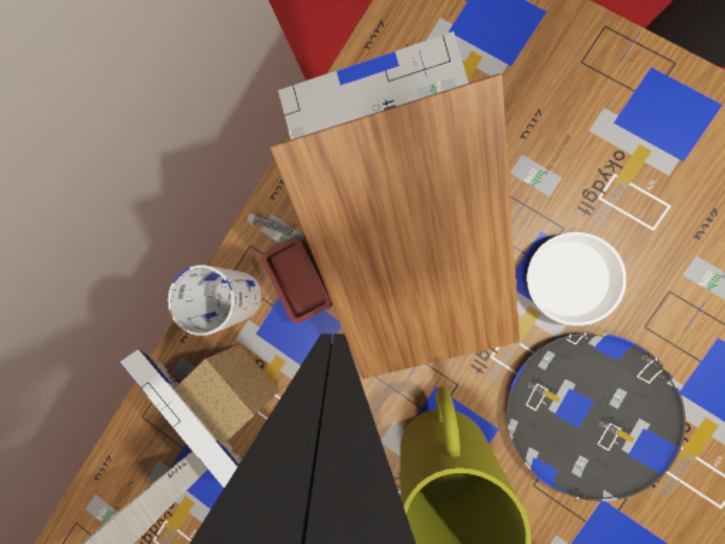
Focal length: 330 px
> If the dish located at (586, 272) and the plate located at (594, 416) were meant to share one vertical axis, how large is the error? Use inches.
4.9 inches
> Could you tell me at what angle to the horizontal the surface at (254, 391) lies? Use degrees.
90 degrees
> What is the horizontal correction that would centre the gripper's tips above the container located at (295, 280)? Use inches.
2.9 inches
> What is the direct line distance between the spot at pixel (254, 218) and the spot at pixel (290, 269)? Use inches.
2.5 inches
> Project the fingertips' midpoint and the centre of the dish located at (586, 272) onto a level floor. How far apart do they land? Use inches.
7.4 inches
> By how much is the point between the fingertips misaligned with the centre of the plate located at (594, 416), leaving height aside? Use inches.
8.8 inches
